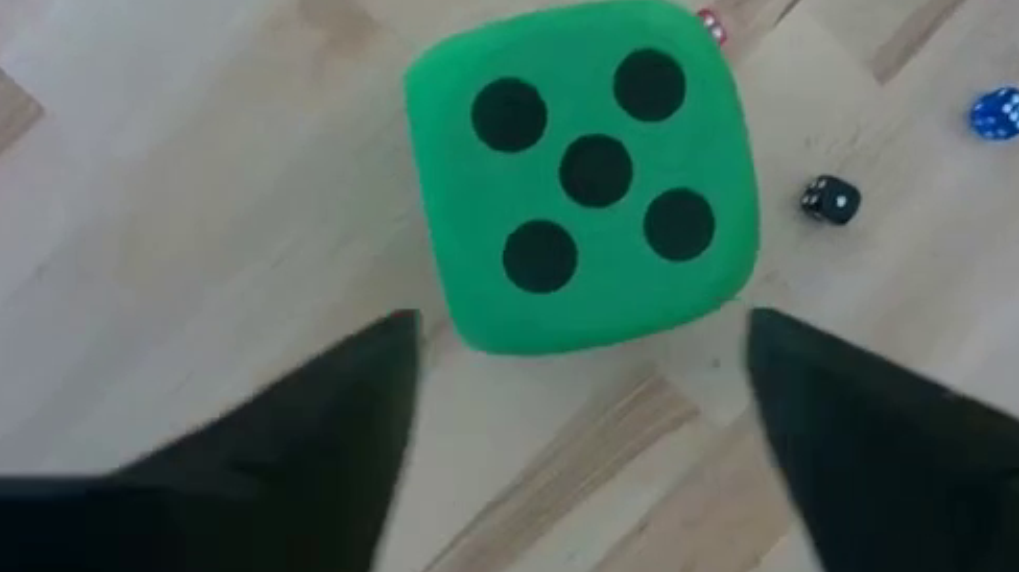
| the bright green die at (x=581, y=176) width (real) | 0.075 m. |
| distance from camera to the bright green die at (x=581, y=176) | 0.153 m. |
